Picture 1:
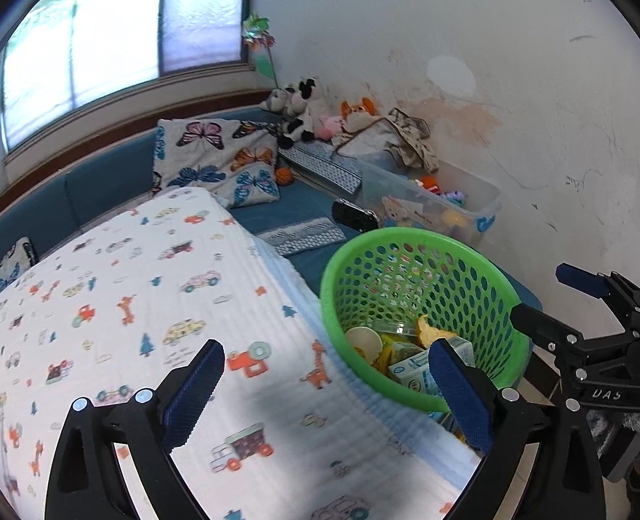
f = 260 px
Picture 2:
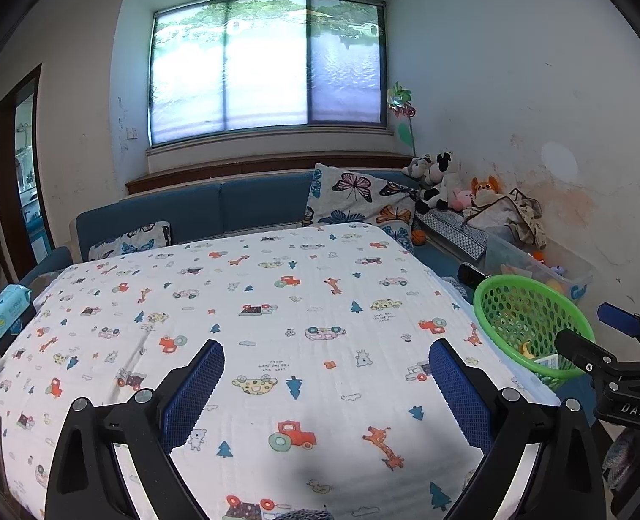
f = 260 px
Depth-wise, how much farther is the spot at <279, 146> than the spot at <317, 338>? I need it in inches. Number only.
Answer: 61.9
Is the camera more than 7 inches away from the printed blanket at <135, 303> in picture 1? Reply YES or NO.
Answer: YES.
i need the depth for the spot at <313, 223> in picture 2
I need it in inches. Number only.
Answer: 51.9
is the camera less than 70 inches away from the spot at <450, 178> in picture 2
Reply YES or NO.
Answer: YES.
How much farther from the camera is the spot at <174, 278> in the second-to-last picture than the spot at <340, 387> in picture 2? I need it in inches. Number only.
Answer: 1.6
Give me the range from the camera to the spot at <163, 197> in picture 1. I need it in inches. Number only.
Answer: 18.6
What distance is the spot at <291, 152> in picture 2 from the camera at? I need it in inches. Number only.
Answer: 76.5
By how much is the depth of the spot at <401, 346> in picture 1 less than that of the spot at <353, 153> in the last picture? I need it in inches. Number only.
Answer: 59.2
